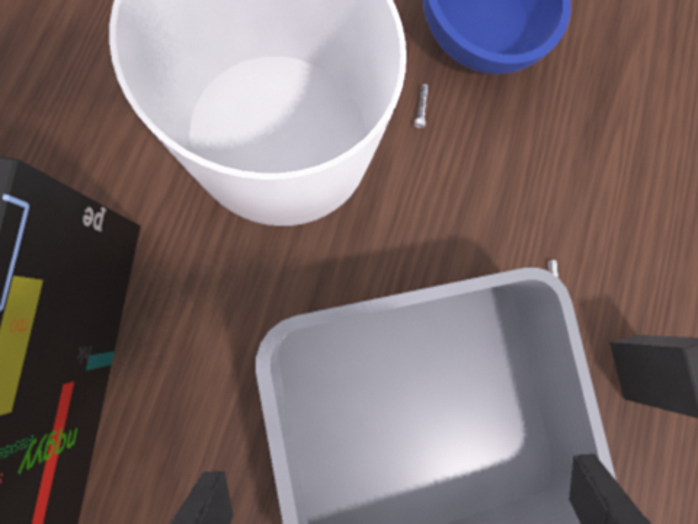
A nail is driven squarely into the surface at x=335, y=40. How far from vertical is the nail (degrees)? 88
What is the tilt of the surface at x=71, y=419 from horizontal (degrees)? 90
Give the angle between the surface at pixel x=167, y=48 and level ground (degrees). 89
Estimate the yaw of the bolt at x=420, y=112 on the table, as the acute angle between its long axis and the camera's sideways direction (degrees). 81
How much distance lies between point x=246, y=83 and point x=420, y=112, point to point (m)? 0.09
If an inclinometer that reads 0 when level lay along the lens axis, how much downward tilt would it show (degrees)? 81
